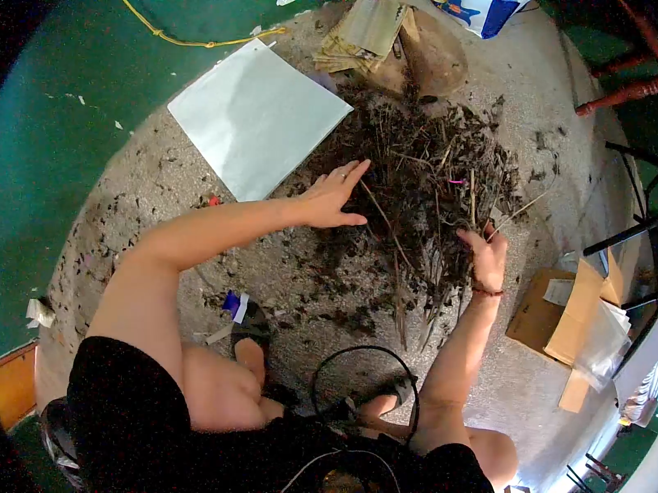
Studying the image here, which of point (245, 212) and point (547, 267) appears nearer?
point (245, 212)

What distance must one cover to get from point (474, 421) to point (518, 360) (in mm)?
260

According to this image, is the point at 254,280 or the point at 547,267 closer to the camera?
the point at 254,280

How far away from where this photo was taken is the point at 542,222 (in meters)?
0.606

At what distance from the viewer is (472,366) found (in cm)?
30.1

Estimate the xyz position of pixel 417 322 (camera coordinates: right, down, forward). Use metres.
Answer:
(0.207, 0.181, 0.554)

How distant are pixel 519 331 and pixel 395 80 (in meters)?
0.804

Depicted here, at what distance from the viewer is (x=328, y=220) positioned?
15.17 inches

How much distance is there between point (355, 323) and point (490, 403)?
592mm

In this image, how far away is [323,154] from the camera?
516 mm

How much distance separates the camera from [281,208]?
1.147 feet

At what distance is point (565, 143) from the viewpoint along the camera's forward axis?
0.579 metres

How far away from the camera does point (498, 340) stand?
582 mm

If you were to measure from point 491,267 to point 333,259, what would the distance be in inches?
12.91

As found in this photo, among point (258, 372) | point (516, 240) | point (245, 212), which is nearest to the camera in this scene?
point (245, 212)

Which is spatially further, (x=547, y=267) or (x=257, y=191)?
(x=547, y=267)

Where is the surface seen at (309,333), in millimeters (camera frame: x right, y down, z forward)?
(-45, 196, 550)

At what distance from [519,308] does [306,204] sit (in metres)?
0.688

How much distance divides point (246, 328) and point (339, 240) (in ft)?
0.948

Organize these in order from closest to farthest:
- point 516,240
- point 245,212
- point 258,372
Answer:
point 245,212
point 258,372
point 516,240

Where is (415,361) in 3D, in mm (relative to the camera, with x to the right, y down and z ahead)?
(216, 294, 571)

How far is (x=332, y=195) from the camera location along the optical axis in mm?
387

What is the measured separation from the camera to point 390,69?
0.492 m
